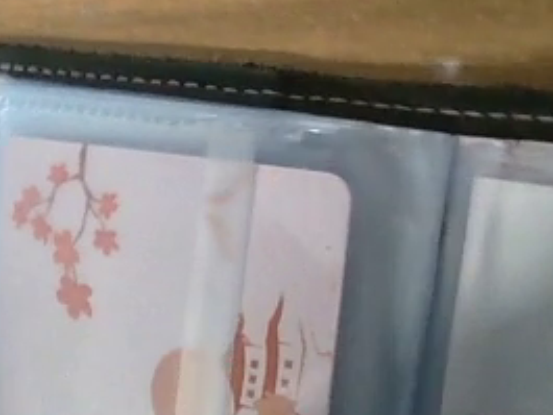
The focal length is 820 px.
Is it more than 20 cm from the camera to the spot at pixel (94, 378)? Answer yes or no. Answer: No.
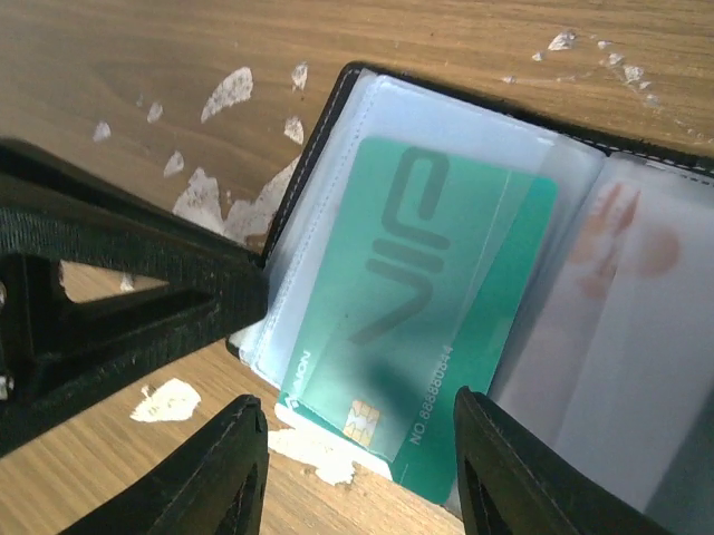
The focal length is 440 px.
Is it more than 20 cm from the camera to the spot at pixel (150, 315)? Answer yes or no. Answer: No.
